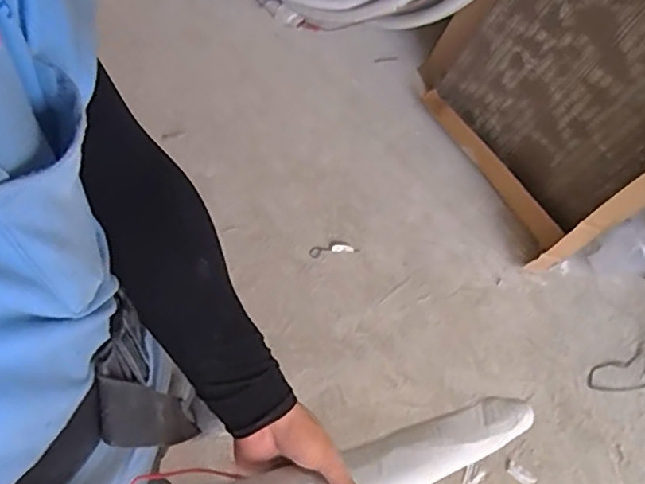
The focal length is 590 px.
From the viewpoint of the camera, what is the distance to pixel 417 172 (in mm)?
1666

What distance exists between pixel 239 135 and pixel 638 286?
1187 mm

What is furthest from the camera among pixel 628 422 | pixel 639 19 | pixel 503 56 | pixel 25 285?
pixel 503 56

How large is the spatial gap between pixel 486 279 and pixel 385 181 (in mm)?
381

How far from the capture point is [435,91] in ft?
5.56

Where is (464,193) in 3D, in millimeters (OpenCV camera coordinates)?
(386, -133, 1615)

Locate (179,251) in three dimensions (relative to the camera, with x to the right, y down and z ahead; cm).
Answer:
(-12.1, 0.8, 50.0)

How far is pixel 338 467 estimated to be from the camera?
51.6 centimetres

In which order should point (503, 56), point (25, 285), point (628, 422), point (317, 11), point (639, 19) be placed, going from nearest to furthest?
point (25, 285), point (639, 19), point (628, 422), point (503, 56), point (317, 11)

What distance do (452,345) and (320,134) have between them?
704 mm

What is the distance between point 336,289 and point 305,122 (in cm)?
52.7

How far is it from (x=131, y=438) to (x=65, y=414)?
67mm

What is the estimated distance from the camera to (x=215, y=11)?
6.736ft

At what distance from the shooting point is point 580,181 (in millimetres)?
1447

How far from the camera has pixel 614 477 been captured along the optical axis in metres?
1.37

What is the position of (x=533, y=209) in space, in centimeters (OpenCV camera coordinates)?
(54.5, -8.3, 153.3)

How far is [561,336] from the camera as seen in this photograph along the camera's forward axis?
1498 mm

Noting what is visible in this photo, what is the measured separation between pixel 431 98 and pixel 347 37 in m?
0.35

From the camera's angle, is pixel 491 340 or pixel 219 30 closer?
pixel 491 340

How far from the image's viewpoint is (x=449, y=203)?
5.292 ft

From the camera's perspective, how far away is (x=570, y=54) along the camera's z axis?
1.41 metres

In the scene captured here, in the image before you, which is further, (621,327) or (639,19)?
(621,327)
